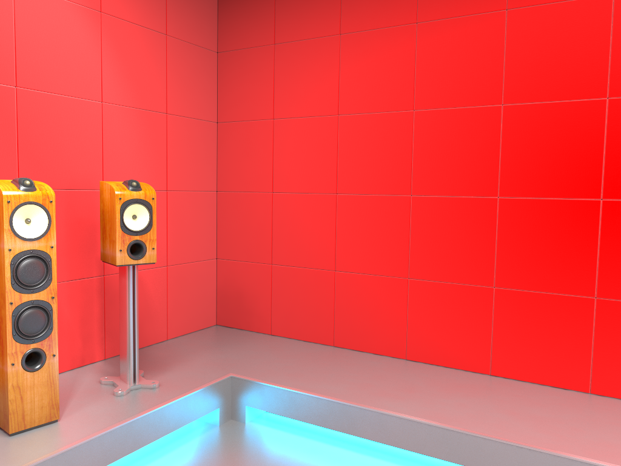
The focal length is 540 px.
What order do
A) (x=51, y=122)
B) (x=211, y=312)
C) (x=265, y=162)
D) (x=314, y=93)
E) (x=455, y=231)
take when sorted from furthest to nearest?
(x=211, y=312)
(x=265, y=162)
(x=314, y=93)
(x=455, y=231)
(x=51, y=122)

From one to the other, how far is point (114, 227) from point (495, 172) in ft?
6.60

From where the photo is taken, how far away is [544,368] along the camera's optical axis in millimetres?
2879

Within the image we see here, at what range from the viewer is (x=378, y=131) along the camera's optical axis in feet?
10.8

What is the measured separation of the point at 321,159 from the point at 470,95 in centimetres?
101

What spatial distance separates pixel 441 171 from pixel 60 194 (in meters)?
2.11

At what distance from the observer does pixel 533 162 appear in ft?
9.34

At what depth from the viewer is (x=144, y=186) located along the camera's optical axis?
2.70m

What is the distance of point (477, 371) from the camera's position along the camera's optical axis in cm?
306

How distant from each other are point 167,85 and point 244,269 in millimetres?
1356

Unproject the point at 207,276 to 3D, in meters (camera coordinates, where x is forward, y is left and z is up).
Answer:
(3.92, 0.75, -0.32)

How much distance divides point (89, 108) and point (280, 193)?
4.28ft

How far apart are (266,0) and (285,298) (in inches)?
79.8

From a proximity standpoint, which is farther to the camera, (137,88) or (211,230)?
(211,230)

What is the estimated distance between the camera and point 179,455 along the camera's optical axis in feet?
8.40

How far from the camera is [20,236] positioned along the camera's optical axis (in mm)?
2162

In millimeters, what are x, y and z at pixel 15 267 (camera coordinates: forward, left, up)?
(2151, 1180, -137)

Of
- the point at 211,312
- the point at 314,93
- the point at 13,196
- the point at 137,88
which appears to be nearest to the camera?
the point at 13,196

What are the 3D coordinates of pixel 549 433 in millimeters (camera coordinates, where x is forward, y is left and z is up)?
(2304, -1025, -859)

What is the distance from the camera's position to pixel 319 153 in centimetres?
350

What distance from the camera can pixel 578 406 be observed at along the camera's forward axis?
2.61 meters

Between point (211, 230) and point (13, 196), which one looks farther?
point (211, 230)

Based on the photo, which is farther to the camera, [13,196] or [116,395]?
[116,395]
